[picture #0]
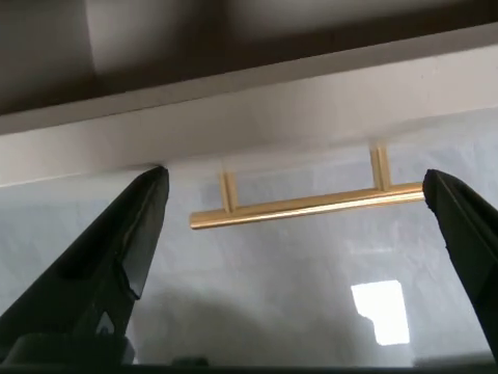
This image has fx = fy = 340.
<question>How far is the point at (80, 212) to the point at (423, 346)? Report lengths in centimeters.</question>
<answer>approx 74.1 centimeters</answer>
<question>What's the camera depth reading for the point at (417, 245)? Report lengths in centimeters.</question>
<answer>It's about 60.3 centimeters away.</answer>
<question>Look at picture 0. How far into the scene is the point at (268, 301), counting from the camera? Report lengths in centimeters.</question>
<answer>67.7 centimeters, roughly.</answer>
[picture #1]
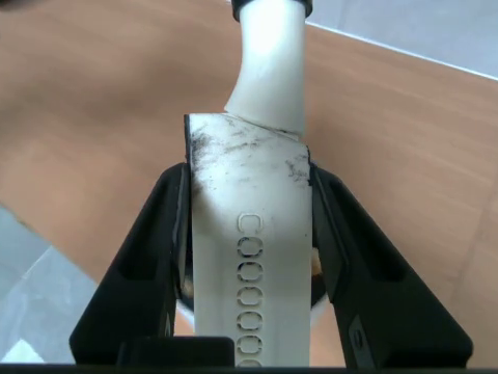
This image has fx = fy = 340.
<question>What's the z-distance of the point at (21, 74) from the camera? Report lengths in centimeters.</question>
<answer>Looks like 69.2 centimeters.</answer>
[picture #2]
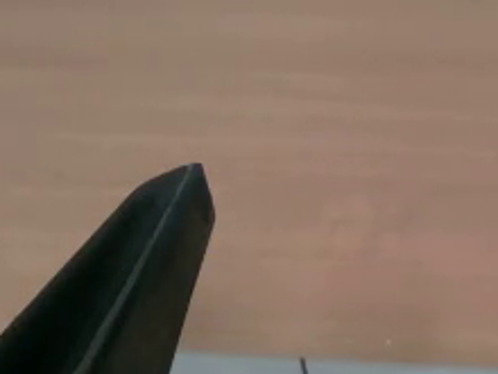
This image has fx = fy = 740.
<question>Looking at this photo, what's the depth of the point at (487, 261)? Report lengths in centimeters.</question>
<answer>Roughly 40.1 centimeters.</answer>
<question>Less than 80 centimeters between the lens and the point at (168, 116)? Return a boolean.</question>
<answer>true</answer>
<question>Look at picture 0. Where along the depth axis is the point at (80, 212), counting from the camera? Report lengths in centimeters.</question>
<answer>The camera is 75.1 centimeters from the point at (80, 212).</answer>
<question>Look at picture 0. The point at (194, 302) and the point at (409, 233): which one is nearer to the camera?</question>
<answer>Going with the point at (409, 233).</answer>
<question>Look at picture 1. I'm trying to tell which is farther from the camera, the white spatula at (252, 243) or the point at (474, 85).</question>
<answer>The point at (474, 85) is further.</answer>
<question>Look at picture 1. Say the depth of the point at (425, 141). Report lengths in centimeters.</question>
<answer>Maybe 52.8 centimeters.</answer>
